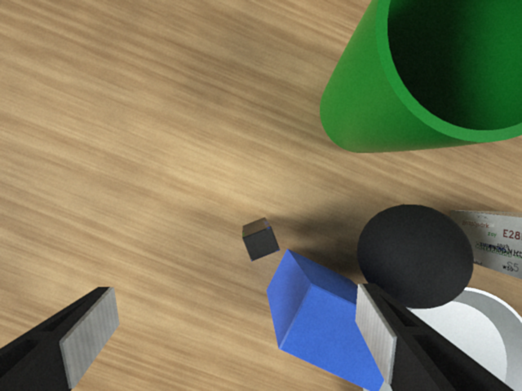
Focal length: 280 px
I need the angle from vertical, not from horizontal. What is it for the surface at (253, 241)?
90 degrees
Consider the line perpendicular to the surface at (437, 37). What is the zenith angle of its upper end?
85 degrees
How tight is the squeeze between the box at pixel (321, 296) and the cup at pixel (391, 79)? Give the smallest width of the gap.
0.08 metres
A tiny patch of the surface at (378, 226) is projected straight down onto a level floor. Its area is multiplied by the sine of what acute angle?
11 degrees
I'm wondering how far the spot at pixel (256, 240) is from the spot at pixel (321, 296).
0.05 metres
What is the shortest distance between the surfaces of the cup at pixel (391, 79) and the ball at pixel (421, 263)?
0.04 metres
